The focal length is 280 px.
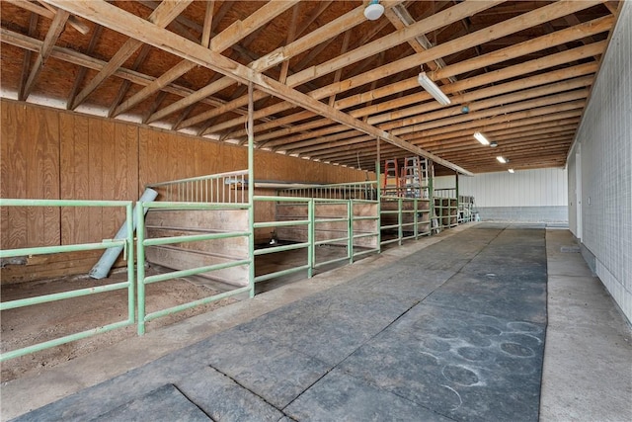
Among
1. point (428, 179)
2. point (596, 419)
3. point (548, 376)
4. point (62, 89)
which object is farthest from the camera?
point (428, 179)

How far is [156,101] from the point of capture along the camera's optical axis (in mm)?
4973

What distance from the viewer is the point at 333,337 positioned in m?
2.00

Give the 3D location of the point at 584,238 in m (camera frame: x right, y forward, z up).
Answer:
(4.71, 4.89, -0.49)

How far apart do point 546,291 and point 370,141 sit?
212 inches

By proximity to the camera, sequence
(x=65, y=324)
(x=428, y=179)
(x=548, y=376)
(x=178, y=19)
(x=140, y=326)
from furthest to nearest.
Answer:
(x=428, y=179), (x=178, y=19), (x=65, y=324), (x=140, y=326), (x=548, y=376)

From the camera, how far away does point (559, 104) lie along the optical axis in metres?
4.98

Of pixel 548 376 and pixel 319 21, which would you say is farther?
pixel 319 21

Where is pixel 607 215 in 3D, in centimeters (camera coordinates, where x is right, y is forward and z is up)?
(317, 302, -5)

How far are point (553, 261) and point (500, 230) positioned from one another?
508 cm

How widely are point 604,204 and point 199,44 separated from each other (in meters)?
4.68

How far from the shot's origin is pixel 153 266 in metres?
4.95

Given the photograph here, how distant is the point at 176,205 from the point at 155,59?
2.72 meters

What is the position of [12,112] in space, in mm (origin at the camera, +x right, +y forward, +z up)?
(-4462, 4090, 1451)

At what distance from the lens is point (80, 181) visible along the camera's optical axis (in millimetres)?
4660

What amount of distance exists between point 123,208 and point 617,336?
6.57 m

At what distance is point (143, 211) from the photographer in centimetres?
213

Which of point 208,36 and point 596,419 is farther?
point 208,36

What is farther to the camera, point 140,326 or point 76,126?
point 76,126

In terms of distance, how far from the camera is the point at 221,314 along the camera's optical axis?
249 cm

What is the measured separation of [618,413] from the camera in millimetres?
1224

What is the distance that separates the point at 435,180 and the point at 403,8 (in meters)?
16.1

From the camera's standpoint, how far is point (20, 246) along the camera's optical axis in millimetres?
4117
